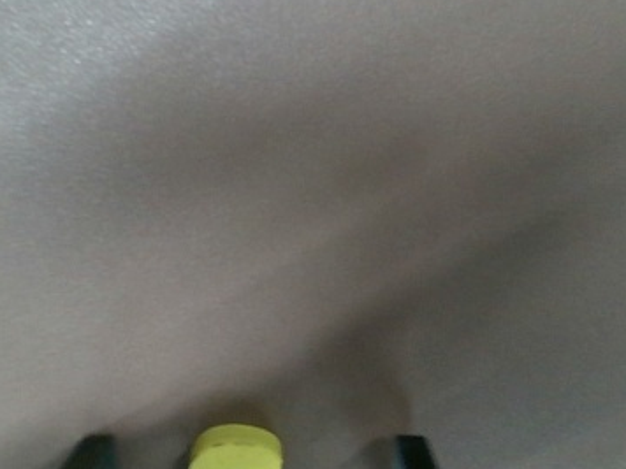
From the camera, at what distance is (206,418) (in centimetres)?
14.8

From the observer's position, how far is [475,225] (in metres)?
0.144

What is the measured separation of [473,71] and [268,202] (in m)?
0.049

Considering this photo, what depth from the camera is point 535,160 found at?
0.142m

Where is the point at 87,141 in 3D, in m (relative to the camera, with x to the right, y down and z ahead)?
(-0.045, -0.018, 0.133)

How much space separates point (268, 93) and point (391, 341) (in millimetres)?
59

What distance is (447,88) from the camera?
0.137 metres

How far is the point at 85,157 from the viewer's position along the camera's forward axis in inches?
5.25

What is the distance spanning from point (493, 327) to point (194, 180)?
2.80 inches

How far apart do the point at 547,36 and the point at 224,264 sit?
0.080 m

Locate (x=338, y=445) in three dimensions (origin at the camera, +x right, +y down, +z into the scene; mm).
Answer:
(6, 46, 152)

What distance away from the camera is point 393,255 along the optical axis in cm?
14.3

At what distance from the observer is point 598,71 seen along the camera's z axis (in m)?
0.138

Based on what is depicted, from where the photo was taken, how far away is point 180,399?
0.147m

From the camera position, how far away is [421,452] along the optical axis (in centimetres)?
14.8

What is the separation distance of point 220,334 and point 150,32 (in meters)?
0.063

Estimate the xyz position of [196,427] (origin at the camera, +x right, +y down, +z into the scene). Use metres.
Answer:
(-0.025, 0.042, 0.148)

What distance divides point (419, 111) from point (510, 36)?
0.92 inches
